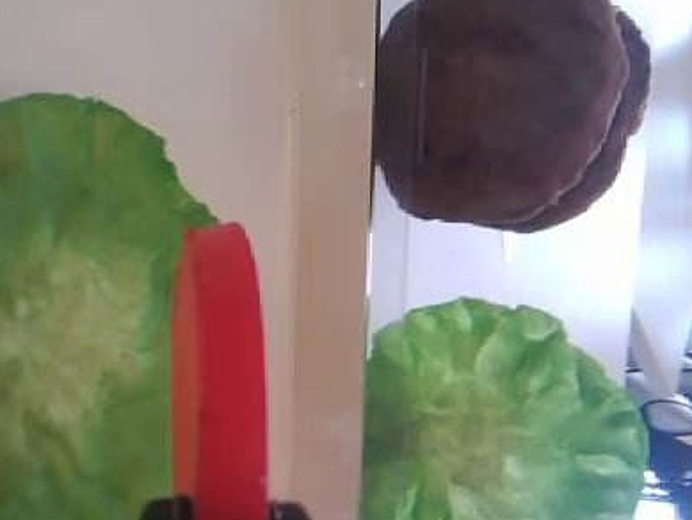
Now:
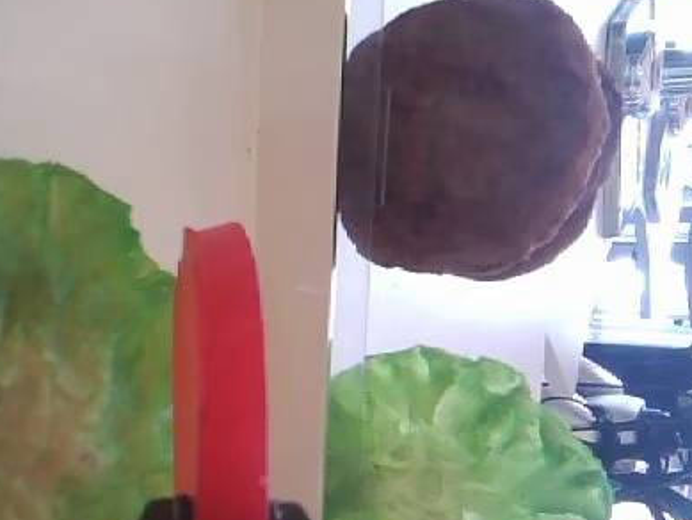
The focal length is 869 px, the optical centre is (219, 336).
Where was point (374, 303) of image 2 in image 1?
[426, 268]
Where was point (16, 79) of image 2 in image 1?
[70, 35]
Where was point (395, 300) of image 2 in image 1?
[450, 267]
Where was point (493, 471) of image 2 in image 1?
[532, 415]
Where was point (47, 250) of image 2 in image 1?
[91, 174]
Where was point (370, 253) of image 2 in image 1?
[411, 206]
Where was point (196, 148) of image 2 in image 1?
[237, 105]
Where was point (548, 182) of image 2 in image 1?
[571, 130]
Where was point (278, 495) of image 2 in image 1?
[321, 431]
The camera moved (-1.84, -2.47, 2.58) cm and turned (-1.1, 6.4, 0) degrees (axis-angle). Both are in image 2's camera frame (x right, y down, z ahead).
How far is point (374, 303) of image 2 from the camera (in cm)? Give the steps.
In image 1: (426, 268)
Lens distortion: small
With the camera's turn undone = (426, 268) rotated by (1.1, -6.4, 0) degrees = (326, 253)
Shift in y = 253 - 303 = -50 px
Pixels from centre = 253 - 336 = -83 px
Depth = (focal length × move down - pixels from centre × move ahead) / shift = (869 × (-2.47) - (-83) × 2.58) / (-50) = (-2146.43 - (-214.14)) / (-50) = -1932.29 / (-50) = 38.6 cm
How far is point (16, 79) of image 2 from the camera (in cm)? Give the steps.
In image 1: (70, 35)
Lens distortion: small
With the camera's turn undone = (70, 35) rotated by (1.1, -6.4, 0) degrees = (-34, 8)
Shift in y = 8 - 79 = -71 px
Pixels from centre = 8 - 336 = -328 px
Depth = (focal length × move down - pixels from centre × move ahead) / shift = (869 × (-2.47) - (-328) × 2.58) / (-71) = (-2146.43 - (-846.24)) / (-71) = -1300.19 / (-71) = 18.3 cm
